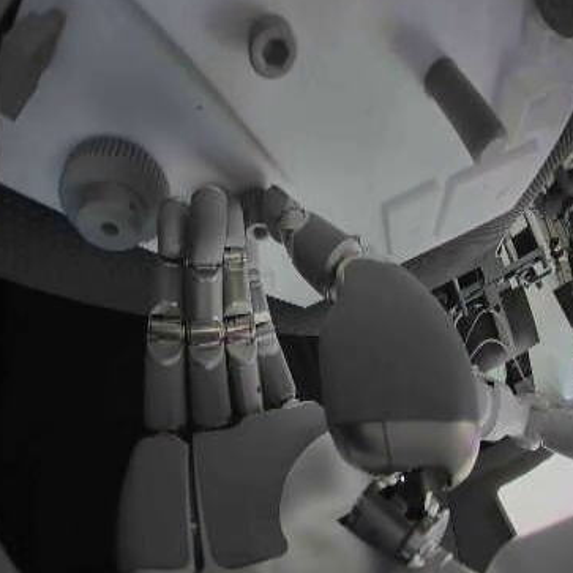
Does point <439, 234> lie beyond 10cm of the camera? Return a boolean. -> True
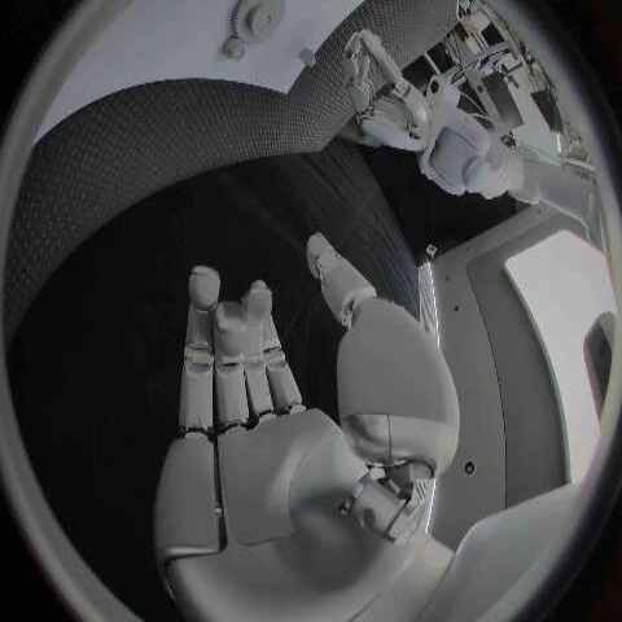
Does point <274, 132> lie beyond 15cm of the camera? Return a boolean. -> True
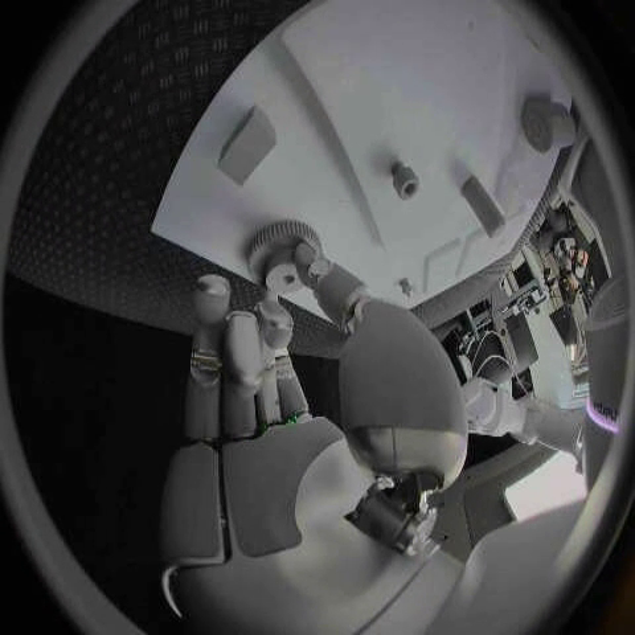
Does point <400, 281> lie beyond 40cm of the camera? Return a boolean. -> False
